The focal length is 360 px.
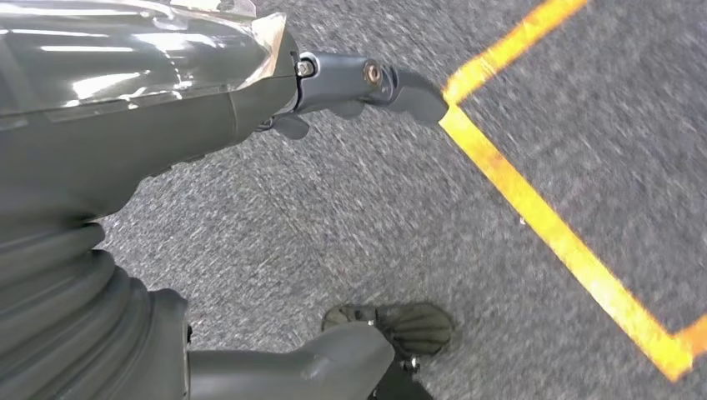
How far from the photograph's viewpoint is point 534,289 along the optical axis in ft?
0.78

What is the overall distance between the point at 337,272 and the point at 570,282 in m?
0.16

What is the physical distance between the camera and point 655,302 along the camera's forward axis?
8.84 inches

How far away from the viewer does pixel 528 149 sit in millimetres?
245

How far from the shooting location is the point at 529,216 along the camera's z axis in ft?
0.79

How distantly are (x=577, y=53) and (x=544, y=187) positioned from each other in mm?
96

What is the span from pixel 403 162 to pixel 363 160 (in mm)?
29

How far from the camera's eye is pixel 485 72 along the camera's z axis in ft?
0.83

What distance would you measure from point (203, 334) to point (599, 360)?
0.906 ft

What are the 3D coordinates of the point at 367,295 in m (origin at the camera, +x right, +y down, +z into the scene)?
(0.009, 0.070, 0.255)

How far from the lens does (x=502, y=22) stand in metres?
0.26

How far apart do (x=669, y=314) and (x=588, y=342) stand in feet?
0.17

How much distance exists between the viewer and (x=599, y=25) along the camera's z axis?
0.24m

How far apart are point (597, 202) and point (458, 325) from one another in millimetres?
123

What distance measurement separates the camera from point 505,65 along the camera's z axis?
0.827 ft

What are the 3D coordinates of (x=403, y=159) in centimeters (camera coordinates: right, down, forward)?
(3.5, -2.7, 25.9)

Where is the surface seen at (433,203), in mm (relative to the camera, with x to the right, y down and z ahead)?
(55, 5, 253)

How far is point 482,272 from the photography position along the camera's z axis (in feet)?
0.80
